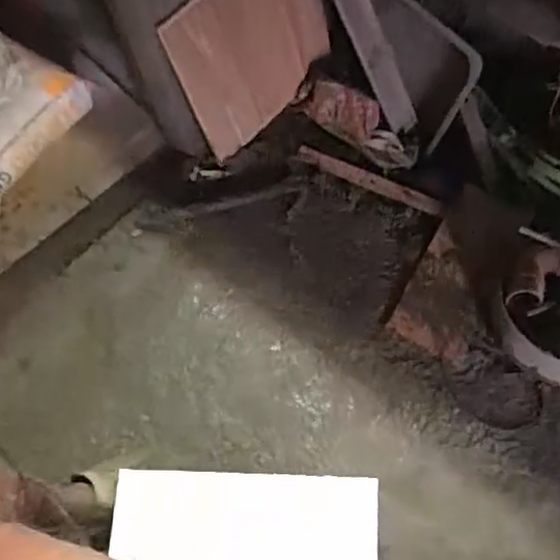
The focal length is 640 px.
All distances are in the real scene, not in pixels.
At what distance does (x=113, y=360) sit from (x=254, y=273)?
0.337m

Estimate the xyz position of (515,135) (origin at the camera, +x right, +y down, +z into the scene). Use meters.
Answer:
(0.520, -0.317, 1.395)

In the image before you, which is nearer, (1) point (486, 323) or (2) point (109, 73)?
(1) point (486, 323)

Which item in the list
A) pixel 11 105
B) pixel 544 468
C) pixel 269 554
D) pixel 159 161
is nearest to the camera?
pixel 269 554

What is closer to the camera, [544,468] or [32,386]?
[544,468]

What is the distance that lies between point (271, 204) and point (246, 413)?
441mm

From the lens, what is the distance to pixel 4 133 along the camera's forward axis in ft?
4.211

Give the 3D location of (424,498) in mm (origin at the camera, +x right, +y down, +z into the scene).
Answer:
(255, 385, 1097)

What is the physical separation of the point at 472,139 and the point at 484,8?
0.273 metres

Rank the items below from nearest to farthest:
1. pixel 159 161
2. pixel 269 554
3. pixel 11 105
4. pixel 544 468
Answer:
pixel 269 554
pixel 544 468
pixel 11 105
pixel 159 161

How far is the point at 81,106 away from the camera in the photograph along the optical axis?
54.62 inches

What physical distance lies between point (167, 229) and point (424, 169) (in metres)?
0.581

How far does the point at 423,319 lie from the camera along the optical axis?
125.0cm

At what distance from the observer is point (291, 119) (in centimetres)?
147.1

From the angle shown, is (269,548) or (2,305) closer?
(269,548)

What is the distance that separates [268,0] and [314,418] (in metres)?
0.832

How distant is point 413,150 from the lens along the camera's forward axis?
1.371 m

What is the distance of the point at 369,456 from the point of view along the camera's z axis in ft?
3.698

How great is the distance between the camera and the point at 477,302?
4.036 ft

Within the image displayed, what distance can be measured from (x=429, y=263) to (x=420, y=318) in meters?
0.118

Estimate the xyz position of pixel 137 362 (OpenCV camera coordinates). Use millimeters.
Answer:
(-287, 169, 1306)

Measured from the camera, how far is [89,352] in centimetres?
132.3

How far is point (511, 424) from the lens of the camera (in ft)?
3.752
